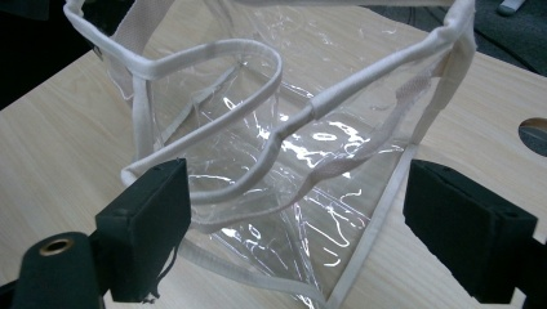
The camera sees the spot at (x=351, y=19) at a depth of 40.4 cm.
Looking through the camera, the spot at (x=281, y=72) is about 35.8 cm away.
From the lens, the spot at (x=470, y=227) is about 6.9 cm away.
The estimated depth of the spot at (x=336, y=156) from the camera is 29.6 cm.
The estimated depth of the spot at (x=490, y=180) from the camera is 27.2 cm.
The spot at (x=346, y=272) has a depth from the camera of 24.1 cm.
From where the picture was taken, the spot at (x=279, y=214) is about 27.2 cm away.
